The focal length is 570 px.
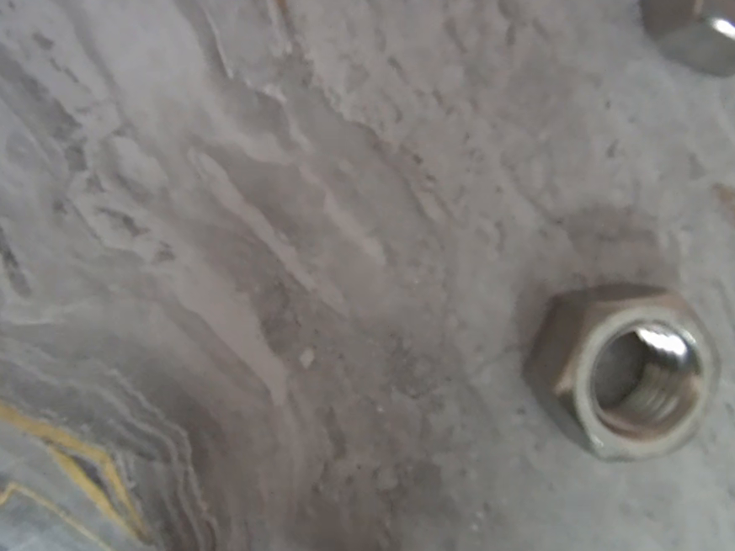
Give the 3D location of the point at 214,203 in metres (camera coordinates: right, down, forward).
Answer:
(-0.024, -0.010, 0.086)

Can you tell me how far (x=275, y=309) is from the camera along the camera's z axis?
8.9 cm

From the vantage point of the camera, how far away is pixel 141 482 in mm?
88

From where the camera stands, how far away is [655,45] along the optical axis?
9.7cm

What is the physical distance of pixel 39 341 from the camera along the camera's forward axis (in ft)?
0.272

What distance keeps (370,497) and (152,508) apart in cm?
3.6

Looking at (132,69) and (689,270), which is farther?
(689,270)

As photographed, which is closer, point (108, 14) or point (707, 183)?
point (108, 14)

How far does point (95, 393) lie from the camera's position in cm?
8.5

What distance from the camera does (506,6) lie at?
0.092 metres

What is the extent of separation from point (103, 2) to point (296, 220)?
41mm

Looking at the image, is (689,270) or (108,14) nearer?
(108,14)

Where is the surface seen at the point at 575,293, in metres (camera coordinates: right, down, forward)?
(0.033, 0.003, 0.098)

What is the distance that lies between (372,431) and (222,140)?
0.050m

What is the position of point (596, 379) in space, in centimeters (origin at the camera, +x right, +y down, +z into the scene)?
(3.8, 1.7, 10.0)

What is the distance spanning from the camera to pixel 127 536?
0.290 feet

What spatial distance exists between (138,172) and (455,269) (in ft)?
0.171

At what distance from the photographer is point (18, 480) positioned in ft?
0.276

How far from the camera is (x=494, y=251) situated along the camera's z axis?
95 millimetres

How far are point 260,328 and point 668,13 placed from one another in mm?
77
